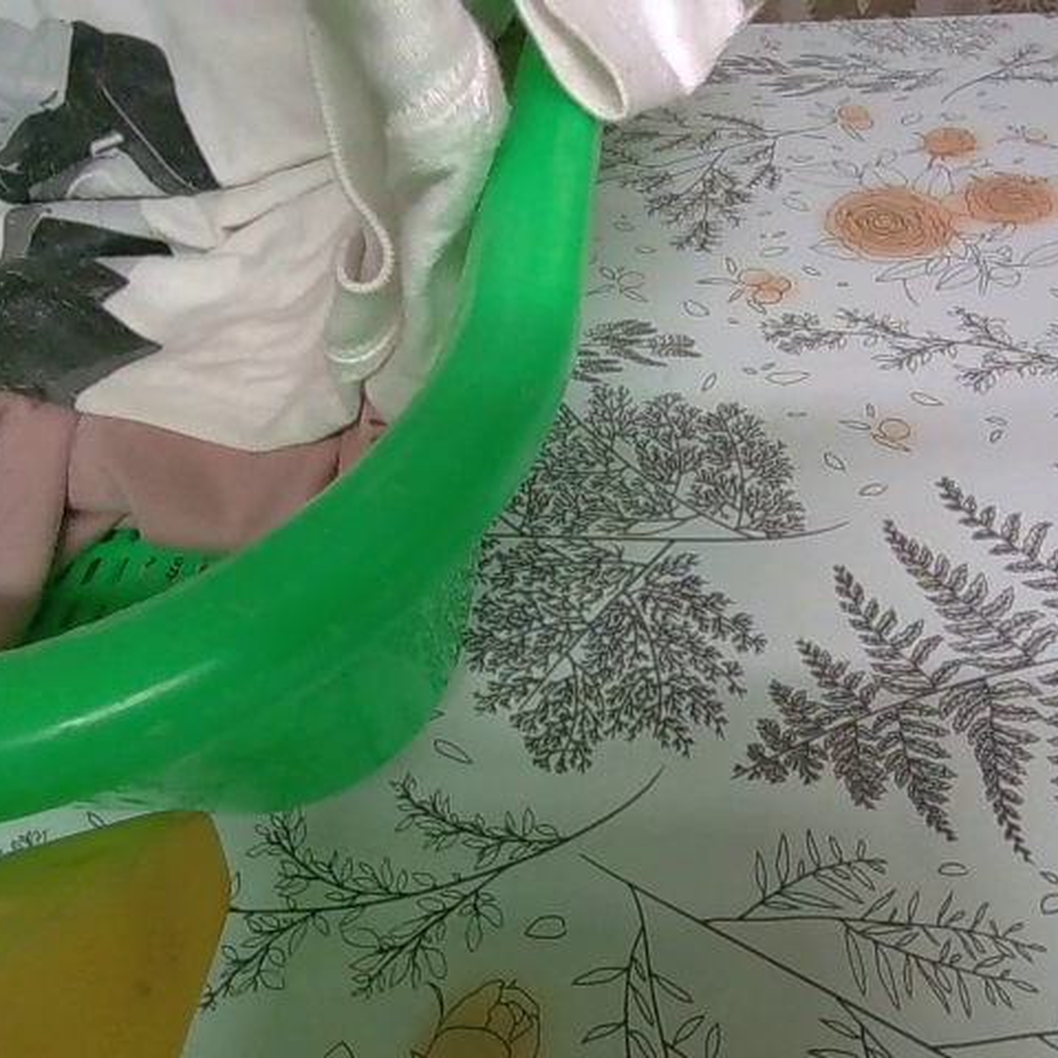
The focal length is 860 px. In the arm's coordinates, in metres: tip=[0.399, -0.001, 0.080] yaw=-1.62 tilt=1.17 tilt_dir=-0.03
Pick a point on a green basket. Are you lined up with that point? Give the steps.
Green basket: at (450, 554)
Where the gripper would land if it went straight down: (666, 988)
Error right in the image ≈ -0.018 m
Error up in the image ≈ 0.018 m
Image right, in the arm's axes = (cos(yaw), sin(yaw)) = (cos(-1.62), sin(-1.62)) = (-0.049, -0.999)
Image up, in the arm's axes = (-sin(yaw), cos(yaw)) = (0.999, -0.049)
Move = error right × image right + error up × image up = -0.018 × (-0.049, -0.999) + 0.018 × (0.999, -0.049) = (0.019, 0.017) m
New position = tip + move = (0.399, -0.001) + (0.019, 0.017) = (0.418, 0.016) m
Distance to move = √(0.019² + 0.017²) = 0.025 m
Lined up (within 0.02 m)? 0.025 ≥ 0.02, so no
